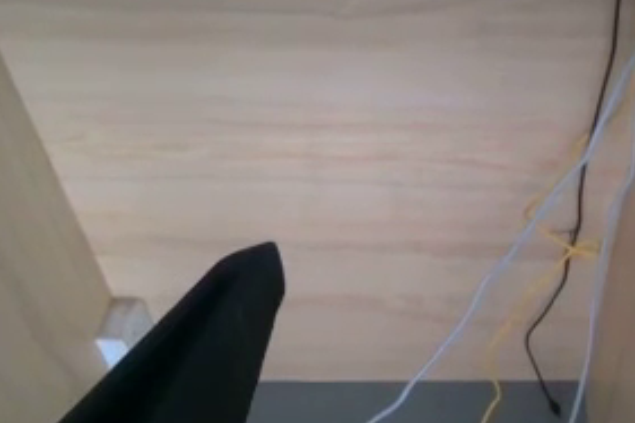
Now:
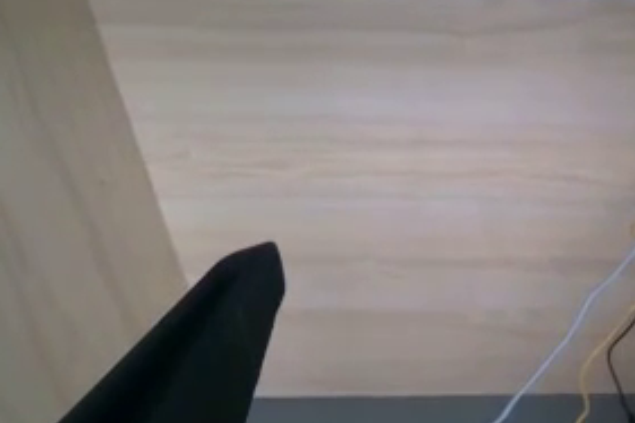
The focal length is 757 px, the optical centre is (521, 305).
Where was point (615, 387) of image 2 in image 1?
[535, 374]
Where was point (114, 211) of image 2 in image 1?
[2, 189]
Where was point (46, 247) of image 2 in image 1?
out of view
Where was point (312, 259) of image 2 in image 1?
[221, 241]
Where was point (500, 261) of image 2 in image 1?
[408, 245]
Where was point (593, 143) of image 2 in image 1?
[487, 126]
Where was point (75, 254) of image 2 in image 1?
out of view
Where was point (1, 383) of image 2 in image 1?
out of view
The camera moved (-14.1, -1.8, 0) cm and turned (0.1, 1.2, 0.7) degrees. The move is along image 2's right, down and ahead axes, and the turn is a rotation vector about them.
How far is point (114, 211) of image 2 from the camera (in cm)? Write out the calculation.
Match in image 1: (2, 189)
Lens distortion: small
Without the rotation = (2, 189) rotated by (-0.1, -1.2, -0.7) degrees = (-23, 195)
Parallax in x = -23 - 114 = -137 px
Pixels from centre = -23 - 521 = -544 px
Depth = (focal length * move right - pixels from centre * move ahead) / parallax = (757 * (-14.1) - (-544) * 0) / (-137) = (-10673.7 - 0) / (-137) = -10673.7 / (-137) = 77.9 cm
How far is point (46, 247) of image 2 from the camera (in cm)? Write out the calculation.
Match in image 1: out of view, so can't triangulate
Depth ≈ 64.1 cm
